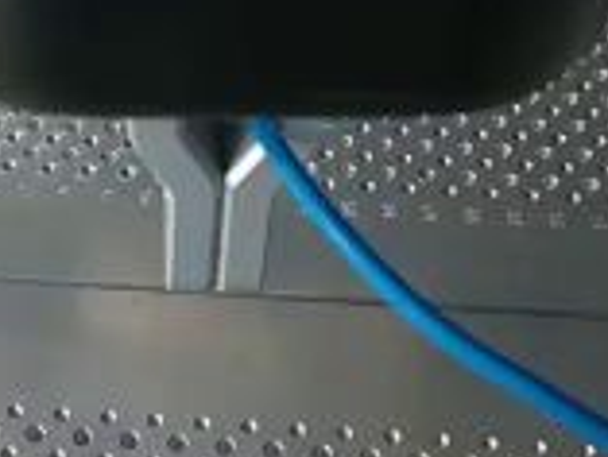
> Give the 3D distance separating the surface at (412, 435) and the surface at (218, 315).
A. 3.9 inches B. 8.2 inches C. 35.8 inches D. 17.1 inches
A.
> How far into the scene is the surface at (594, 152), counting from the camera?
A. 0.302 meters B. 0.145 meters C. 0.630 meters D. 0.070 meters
C.
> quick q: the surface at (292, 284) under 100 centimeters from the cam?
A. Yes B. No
A.
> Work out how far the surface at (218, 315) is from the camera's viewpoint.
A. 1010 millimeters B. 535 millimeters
B.
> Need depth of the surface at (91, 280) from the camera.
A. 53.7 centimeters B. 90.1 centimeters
A.
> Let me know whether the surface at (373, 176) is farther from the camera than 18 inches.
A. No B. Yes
B.
